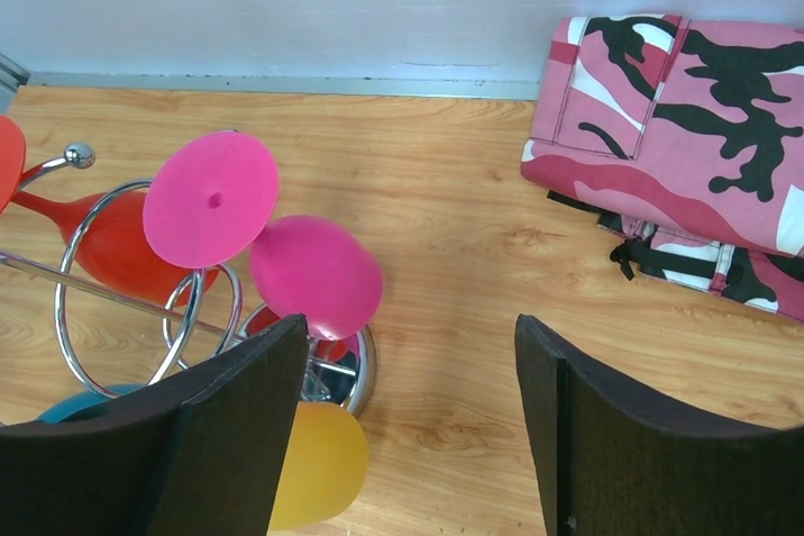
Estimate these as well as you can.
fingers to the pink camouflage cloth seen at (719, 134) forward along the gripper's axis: 9.0 in
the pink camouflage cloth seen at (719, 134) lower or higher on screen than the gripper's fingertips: higher
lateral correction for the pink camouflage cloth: right
